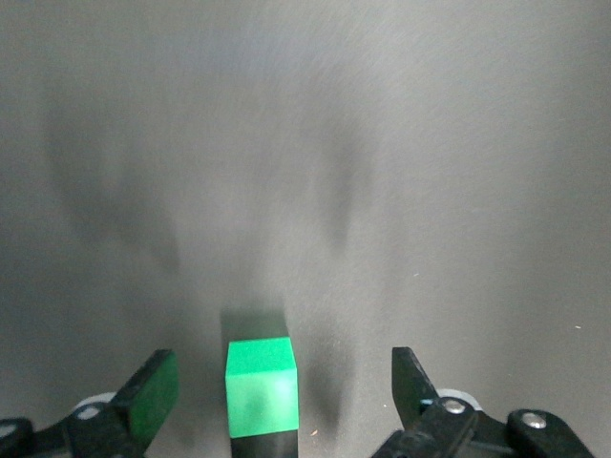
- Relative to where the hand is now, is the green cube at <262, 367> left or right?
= left
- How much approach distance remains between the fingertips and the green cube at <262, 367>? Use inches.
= 0.7
